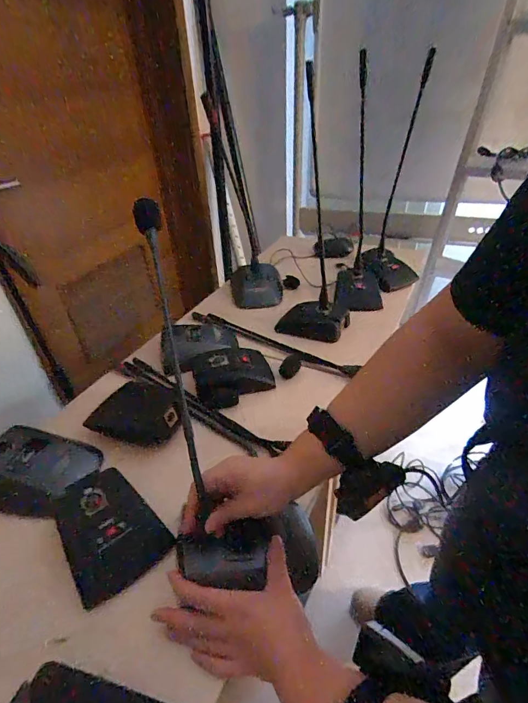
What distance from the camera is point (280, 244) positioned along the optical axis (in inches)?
46.50

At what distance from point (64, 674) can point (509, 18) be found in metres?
1.55

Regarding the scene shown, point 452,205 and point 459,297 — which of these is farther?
point 452,205

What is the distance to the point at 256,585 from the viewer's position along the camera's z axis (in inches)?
13.84

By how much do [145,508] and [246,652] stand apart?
0.19 m

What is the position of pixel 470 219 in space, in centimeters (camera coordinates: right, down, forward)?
(74.6, -47.4, 140.9)

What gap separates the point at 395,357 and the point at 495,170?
106.0 centimetres

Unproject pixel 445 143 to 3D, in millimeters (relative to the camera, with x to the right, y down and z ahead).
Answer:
(581, -665, 1257)

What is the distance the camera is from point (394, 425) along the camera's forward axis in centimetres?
38.3

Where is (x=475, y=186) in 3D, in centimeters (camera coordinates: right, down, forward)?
(68.9, -53.6, 127.7)

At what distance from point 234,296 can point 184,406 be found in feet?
1.20

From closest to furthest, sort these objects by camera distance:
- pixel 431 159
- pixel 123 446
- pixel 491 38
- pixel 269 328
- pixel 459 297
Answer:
pixel 459 297 < pixel 123 446 < pixel 269 328 < pixel 491 38 < pixel 431 159

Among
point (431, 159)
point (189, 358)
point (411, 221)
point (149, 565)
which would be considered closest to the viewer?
point (149, 565)

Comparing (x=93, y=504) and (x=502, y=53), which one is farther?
(x=502, y=53)

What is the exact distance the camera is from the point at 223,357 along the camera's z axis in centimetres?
64.5

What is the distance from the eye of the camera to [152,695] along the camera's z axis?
12.47 inches

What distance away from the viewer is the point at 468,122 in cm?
118.7

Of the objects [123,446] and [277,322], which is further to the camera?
[277,322]

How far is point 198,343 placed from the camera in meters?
0.69

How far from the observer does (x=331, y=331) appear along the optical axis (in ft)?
2.62

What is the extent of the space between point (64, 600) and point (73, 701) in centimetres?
10.9

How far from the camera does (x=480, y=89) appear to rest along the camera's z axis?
1.12 meters
